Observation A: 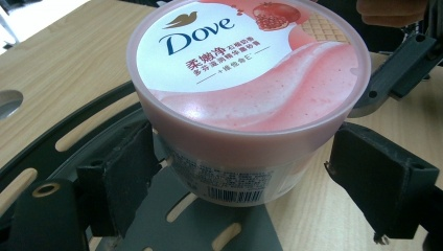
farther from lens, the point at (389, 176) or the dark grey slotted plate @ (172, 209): dark grey slotted plate @ (172, 209)
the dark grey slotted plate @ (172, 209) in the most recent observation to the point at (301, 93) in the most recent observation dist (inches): 6
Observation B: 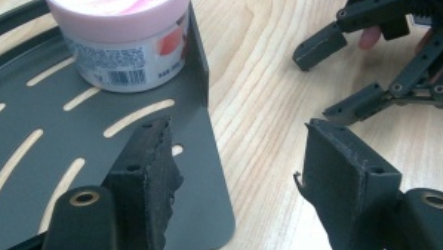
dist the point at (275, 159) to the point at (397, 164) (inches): 3
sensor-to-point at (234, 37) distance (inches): 11
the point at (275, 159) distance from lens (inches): 9
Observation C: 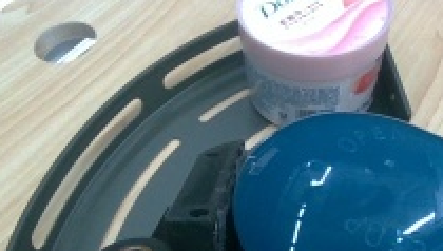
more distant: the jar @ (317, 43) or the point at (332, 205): jar @ (317, 43)
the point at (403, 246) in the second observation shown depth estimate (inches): 3
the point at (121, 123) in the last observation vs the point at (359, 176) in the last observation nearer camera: point at (359, 176) in the last observation
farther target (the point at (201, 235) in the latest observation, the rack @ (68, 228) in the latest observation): rack @ (68, 228) in the latest observation
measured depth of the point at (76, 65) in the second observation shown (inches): 9
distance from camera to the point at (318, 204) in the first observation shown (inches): 7
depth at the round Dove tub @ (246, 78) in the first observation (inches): 3
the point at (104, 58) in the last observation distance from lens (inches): 15
